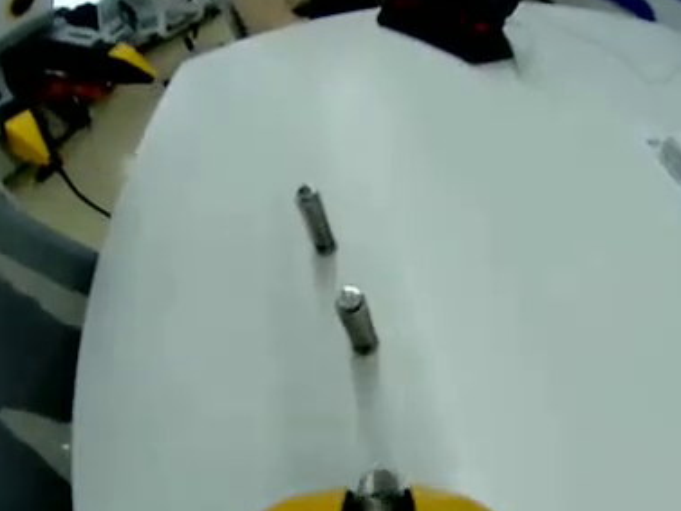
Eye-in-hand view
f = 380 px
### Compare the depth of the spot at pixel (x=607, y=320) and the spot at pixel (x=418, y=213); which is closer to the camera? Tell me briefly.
Pretty sure it's the spot at pixel (x=607, y=320).

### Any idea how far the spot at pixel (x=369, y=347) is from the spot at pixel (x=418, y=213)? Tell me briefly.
114 millimetres

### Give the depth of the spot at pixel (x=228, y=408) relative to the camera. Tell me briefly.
Estimated at 218 millimetres.

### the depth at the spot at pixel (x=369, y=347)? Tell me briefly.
The camera is 217 millimetres from the spot at pixel (x=369, y=347).

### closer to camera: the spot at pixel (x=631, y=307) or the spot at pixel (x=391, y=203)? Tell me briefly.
Pretty sure it's the spot at pixel (x=631, y=307).

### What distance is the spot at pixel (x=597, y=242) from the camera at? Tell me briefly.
The spot at pixel (x=597, y=242) sits about 236 millimetres away.

